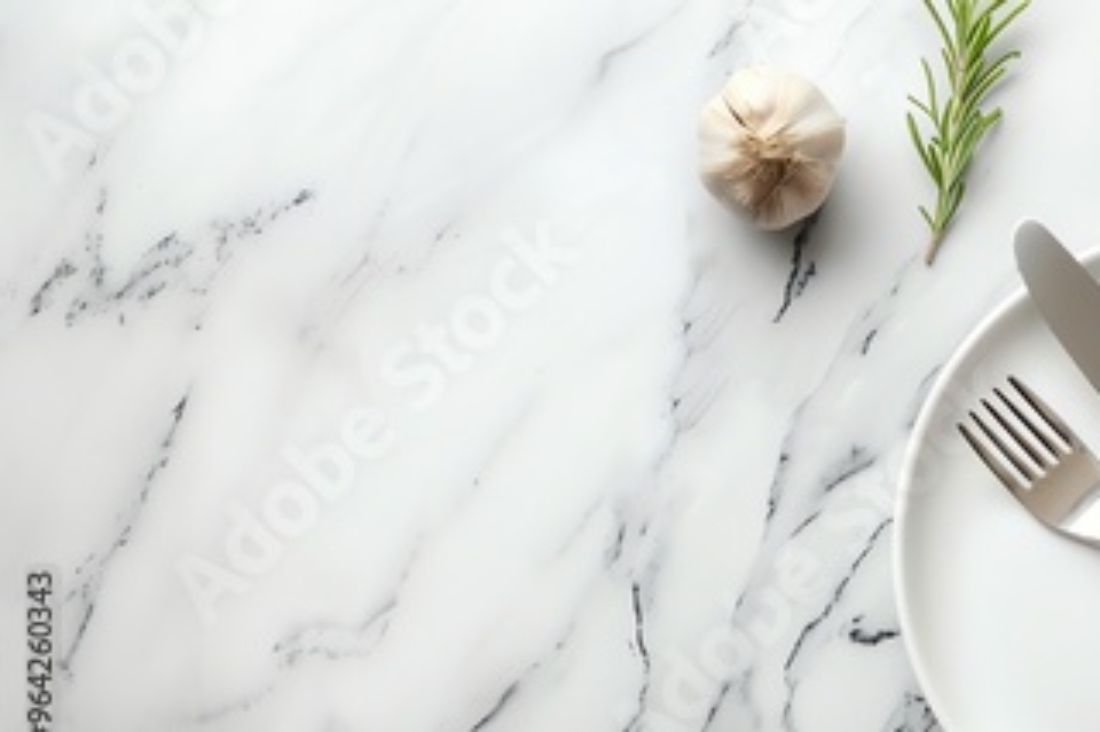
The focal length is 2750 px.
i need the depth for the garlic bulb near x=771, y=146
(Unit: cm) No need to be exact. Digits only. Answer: 80
